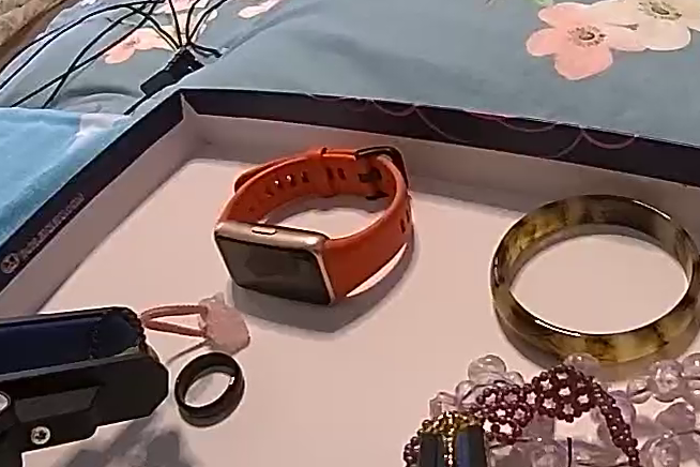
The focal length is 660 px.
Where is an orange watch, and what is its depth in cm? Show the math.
Location: (282, 261)
Edges: (215, 228), (411, 224)
Size in pixels = √((411 − 215)² + (228 − 224)²) = 196 px
True size ≈ 6.3 cm
Distance from the camera = focal length × true size / size in pixels = 660 × 6.3 / 196 = 21.2 cm
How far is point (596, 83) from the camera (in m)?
0.39
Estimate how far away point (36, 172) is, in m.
0.32
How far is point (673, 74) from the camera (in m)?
0.38
